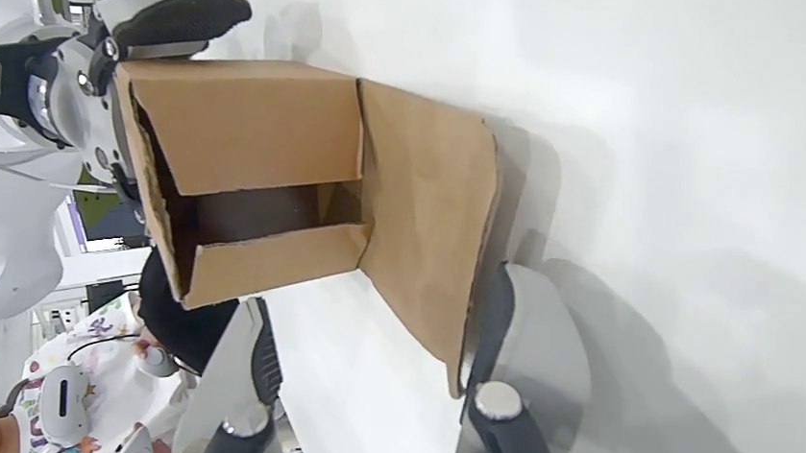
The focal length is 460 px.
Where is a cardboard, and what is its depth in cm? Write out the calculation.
Position in the image: (271, 173)
Opposite edges: (272, 287), (335, 73)
Apparent size = sqrt((335 - 272)^2 + (287 - 73)^2) = 223 px
Actual size: about 8.2 cm
Distance from the camera = focal length * actual size / apparent size = 460 * 8.2 / 223 = 16.9 cm
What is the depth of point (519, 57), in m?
0.106
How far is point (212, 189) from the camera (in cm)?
15.4
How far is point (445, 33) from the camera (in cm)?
12.7
